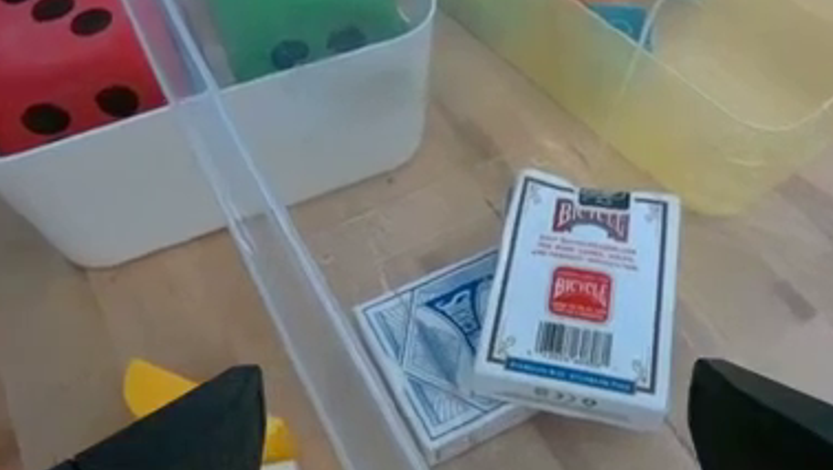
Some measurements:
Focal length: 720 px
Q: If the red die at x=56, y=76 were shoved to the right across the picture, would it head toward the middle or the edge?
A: The middle
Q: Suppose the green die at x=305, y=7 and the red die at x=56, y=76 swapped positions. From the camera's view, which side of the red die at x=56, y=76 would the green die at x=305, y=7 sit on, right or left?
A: Left
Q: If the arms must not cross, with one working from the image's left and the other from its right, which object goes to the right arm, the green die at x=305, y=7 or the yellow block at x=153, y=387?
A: The green die
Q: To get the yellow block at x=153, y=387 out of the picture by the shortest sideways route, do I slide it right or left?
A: Left
